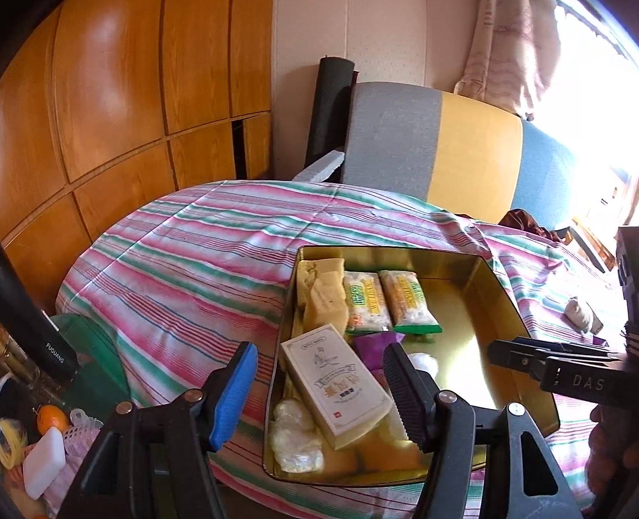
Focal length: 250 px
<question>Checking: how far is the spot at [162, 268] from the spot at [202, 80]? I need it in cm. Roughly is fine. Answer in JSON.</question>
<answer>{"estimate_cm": 80}</answer>
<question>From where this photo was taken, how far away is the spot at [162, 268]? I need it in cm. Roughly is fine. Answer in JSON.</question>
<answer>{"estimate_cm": 36}</answer>
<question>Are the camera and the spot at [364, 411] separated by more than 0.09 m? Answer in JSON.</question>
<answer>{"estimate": true}</answer>
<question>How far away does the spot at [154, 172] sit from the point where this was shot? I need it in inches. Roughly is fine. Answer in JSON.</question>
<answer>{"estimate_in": 26}</answer>
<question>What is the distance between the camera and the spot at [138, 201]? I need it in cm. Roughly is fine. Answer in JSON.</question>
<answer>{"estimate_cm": 63}</answer>
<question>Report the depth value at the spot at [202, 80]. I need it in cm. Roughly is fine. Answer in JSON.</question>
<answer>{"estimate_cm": 70}</answer>
